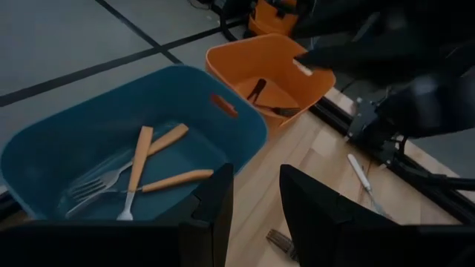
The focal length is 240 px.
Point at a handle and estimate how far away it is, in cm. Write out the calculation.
Position in the image: (144, 141)
Edge pixels: (130, 191), (148, 126)
Apparent size = √((148 - 130)² + (191 - 126)²) = 67 px
Physical size ≈ 10.5 cm
Depth = focal length × physical size / apparent size = 240 × 10.5 / 67 = 37.6 cm
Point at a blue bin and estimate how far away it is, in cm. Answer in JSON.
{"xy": [76, 145], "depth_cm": 28.6}
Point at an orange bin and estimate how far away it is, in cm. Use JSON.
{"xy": [246, 60], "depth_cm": 53.5}
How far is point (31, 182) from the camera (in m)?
0.228
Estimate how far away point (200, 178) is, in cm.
38.4
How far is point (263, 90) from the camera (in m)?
0.601
